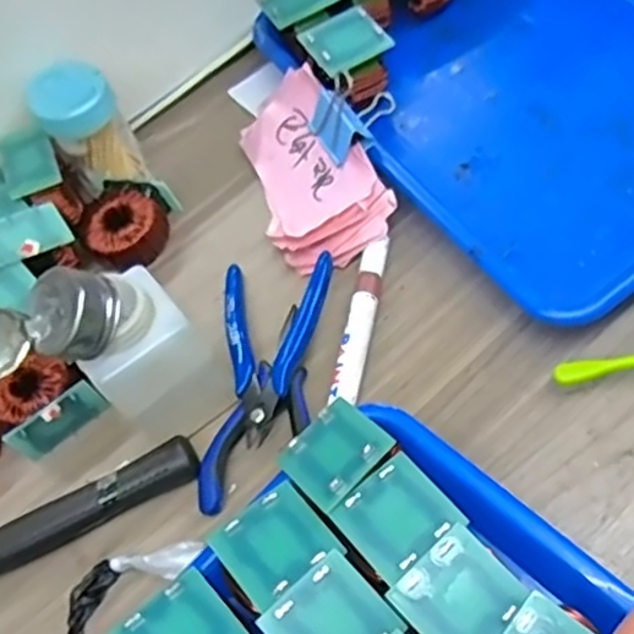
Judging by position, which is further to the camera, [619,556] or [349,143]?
[349,143]

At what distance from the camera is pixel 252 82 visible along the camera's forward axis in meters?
0.555

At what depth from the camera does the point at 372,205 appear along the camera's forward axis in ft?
1.451

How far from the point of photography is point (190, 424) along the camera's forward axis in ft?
1.340

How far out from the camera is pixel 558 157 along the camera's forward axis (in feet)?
1.570

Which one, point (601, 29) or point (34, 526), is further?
point (601, 29)

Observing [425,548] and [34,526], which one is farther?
[34,526]

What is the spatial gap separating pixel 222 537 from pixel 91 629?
0.101 metres

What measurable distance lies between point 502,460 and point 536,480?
0.021 m

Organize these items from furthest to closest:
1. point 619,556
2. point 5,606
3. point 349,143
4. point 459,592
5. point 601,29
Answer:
1. point 601,29
2. point 349,143
3. point 5,606
4. point 619,556
5. point 459,592

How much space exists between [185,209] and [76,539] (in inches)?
8.97

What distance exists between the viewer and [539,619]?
0.935ft

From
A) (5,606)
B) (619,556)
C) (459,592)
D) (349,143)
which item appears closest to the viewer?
(459,592)

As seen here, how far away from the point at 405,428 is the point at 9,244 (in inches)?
9.71

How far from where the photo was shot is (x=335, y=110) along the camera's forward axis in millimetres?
465

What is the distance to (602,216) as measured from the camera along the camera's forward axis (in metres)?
0.441

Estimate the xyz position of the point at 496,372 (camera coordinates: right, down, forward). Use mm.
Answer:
(100, 31, 405)

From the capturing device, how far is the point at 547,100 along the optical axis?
506mm

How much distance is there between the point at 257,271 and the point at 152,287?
10.6 cm

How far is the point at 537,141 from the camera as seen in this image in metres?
0.486

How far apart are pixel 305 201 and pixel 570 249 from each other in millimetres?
164

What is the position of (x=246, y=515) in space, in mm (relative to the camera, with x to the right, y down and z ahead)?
(-31, 91, 340)

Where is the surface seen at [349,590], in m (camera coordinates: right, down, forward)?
(0.014, 0.117, 0.310)
